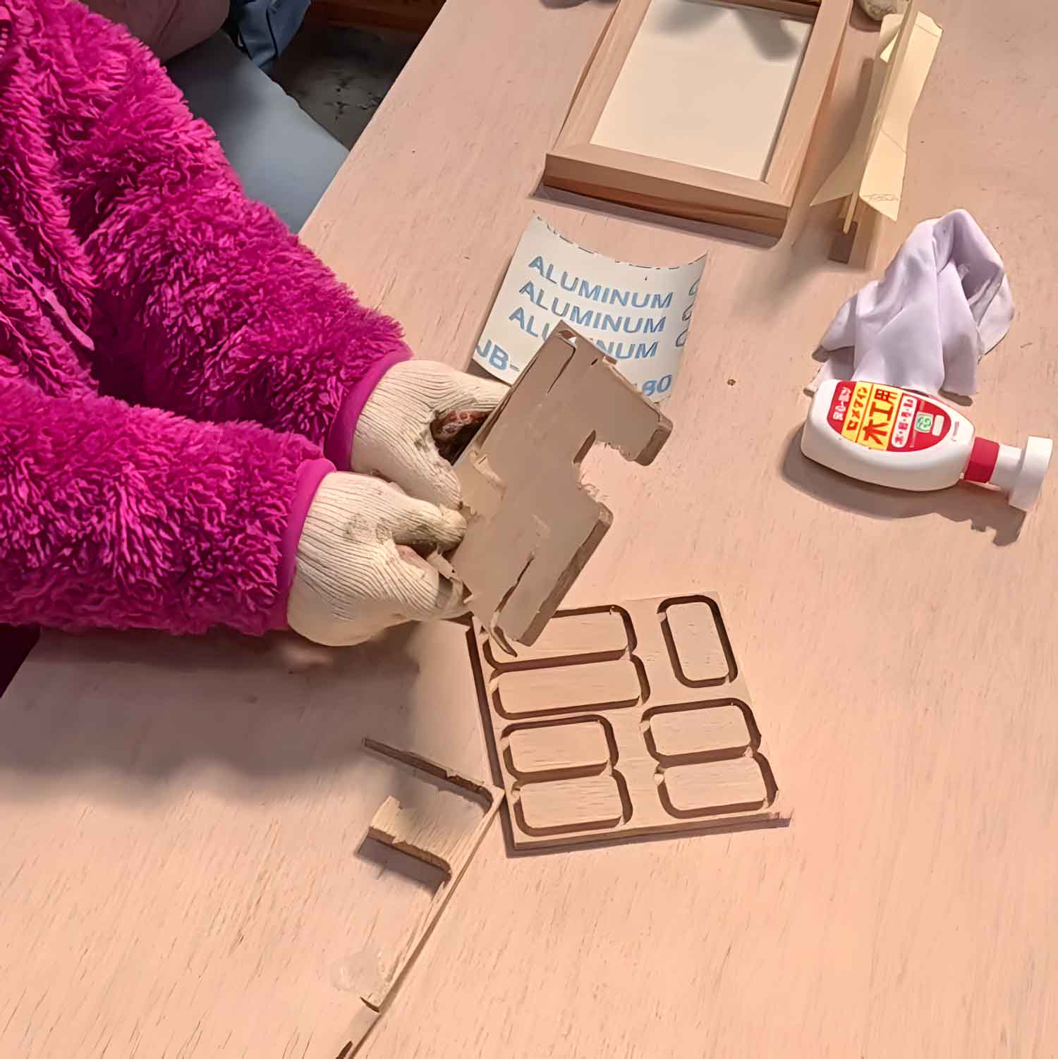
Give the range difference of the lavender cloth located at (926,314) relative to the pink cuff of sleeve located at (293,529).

Roughly 19.6 centimetres.

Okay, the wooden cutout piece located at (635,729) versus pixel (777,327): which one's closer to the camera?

The wooden cutout piece located at (635,729).

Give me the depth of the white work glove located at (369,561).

Roughly 97.6 centimetres.

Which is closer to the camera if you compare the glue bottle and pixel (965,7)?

The glue bottle.

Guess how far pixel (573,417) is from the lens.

Roughly 96.5 centimetres.

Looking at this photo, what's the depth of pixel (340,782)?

Roughly 99.8 centimetres.

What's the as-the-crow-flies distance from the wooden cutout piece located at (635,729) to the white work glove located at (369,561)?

Roughly 19.2 centimetres.

